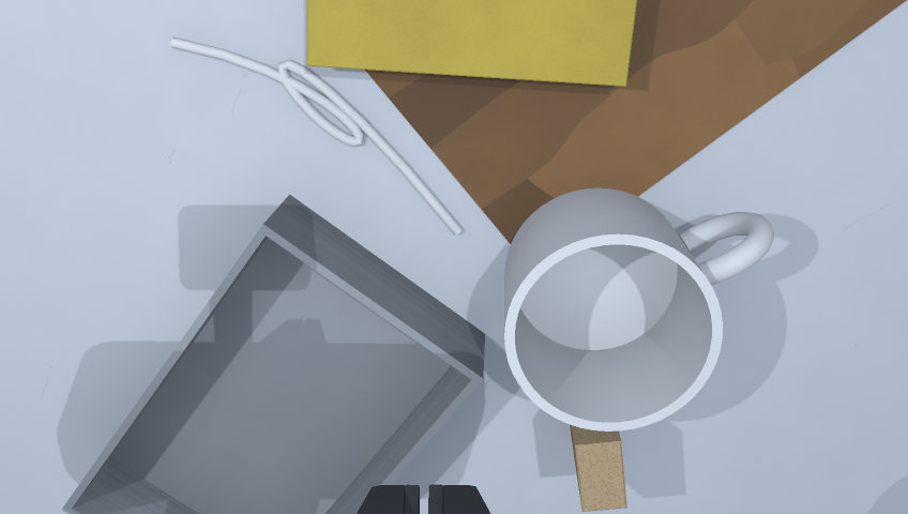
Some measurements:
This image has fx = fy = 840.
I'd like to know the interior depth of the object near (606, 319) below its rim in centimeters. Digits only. 6.6
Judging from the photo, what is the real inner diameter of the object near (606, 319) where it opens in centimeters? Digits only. 7.6
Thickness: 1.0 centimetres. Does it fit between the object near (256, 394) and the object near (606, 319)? yes
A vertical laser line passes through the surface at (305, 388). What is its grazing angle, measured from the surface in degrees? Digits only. 90
